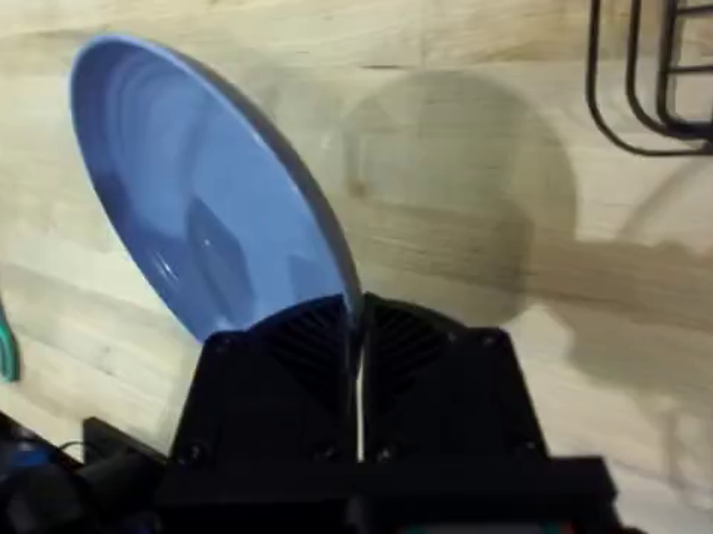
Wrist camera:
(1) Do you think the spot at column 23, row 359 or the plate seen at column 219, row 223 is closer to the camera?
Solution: the plate seen at column 219, row 223
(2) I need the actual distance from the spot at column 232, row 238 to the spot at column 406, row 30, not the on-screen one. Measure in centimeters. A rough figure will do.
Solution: around 21 centimeters
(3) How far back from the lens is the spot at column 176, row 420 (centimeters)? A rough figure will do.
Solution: around 54 centimeters
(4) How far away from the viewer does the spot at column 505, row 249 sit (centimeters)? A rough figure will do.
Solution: around 34 centimeters
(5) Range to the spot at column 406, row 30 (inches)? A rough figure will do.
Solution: around 14 inches
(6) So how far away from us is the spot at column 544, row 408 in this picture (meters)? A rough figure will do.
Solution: around 0.34 meters
